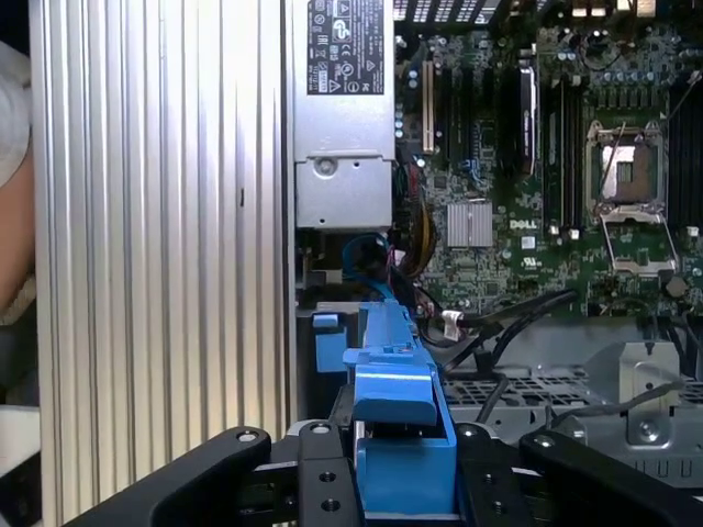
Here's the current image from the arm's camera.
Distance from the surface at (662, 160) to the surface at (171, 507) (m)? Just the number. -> 0.501
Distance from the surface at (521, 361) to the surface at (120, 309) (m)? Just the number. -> 0.418
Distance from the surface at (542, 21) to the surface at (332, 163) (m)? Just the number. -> 0.278
